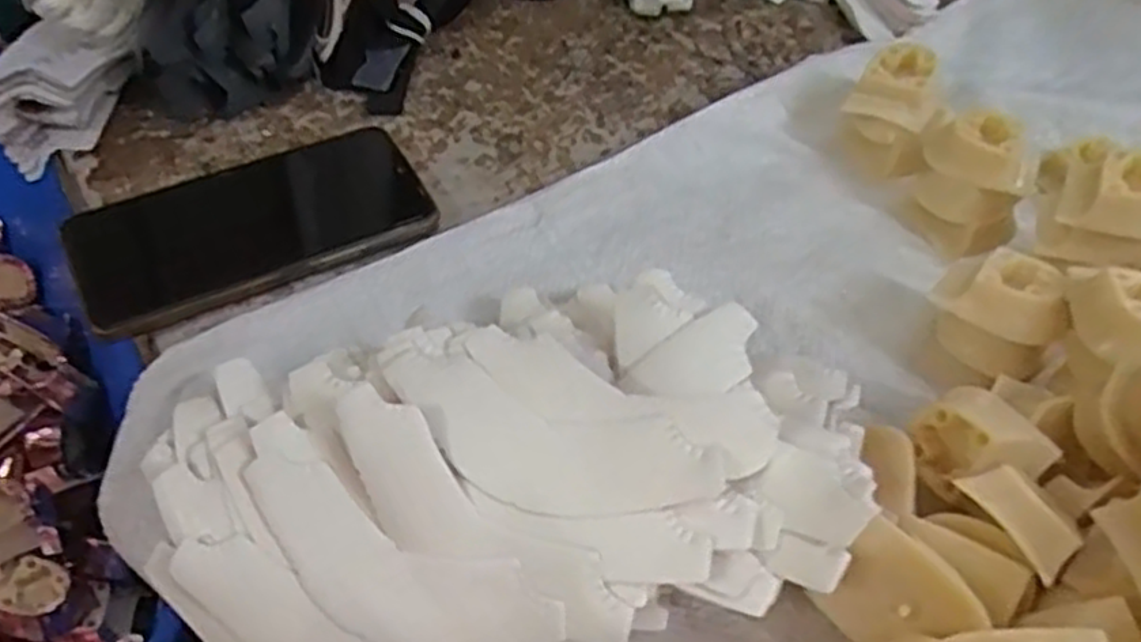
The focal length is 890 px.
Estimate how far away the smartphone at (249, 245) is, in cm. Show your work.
Edge pixels: (72, 283), (420, 178)
Physical size across the line of sight ≈ 17.1 cm
Apparent size = √((420 - 72)² + (283 - 178)²) = 363 px
Depth = focal length · physical size / apparent size = 890 · 17.1 / 363 = 41.9 cm
